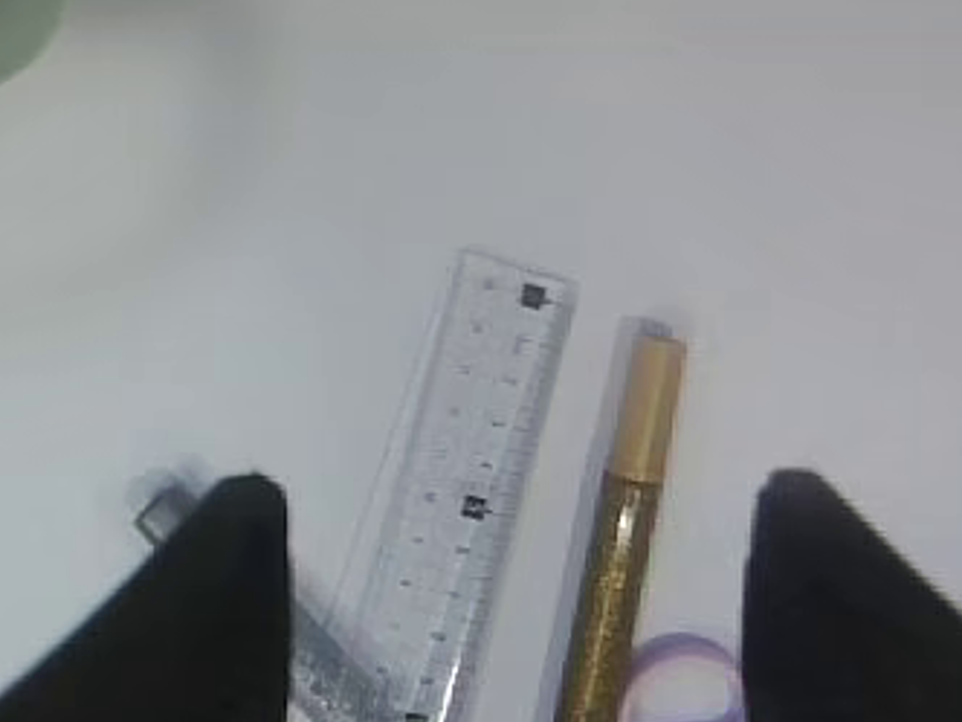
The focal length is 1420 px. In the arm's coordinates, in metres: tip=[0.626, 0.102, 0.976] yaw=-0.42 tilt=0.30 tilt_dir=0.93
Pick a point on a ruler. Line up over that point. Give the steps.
Ruler: pixel (453, 563)
Going straight down, the gripper lands at: (448, 262)
Error right in the picture ≈ 0.002 m
Error up in the picture ≈ -0.070 m
Picture right, in the arm's axes = (cos(yaw), sin(yaw)) = (cos(-0.42), sin(-0.42)) = (0.913, -0.408)
Picture up, in the arm's axes = (-sin(yaw), cos(yaw)) = (0.408, 0.913)
Move = error right * picture right + error up * picture up = 0.002 * (0.913, -0.408) + (-0.070) * (0.408, 0.913) = (-0.027, -0.065) m
New position = tip + move = (0.626, 0.102) + (-0.027, -0.065) = (0.599, 0.037) m
Distance to move = sqrt((-0.027)^2 + (-0.065)^2) = 0.070 m
Lined up before the move (within 0.02 m)? 0.070 >= 0.02, so no
